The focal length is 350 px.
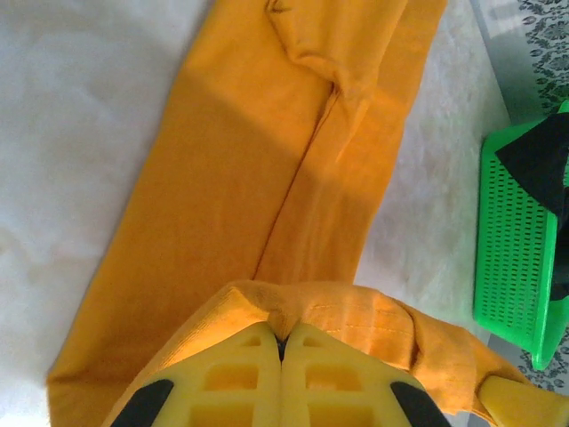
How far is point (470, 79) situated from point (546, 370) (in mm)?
546

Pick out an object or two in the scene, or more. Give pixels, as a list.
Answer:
- green mesh basket (520,249)

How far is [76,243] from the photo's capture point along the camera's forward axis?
0.529ft

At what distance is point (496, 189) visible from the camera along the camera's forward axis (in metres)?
0.480

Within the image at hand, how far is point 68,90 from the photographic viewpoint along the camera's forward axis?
152 mm

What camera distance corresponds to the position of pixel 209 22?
0.620ft

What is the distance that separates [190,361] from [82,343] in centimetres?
12.2

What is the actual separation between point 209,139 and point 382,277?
24.0 cm

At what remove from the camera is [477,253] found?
1.724 ft

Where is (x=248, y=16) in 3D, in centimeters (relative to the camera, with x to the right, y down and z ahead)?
(-1.8, -11.7, 20.2)

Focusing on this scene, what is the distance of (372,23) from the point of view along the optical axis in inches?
9.89

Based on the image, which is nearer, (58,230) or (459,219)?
(58,230)

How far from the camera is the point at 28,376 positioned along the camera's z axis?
0.153m

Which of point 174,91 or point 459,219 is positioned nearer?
point 174,91

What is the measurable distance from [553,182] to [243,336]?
1.529 ft

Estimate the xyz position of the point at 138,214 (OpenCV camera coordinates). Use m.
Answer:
(-0.069, -0.001, 0.172)

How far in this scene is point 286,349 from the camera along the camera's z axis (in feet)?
0.253

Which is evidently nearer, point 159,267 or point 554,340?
point 159,267
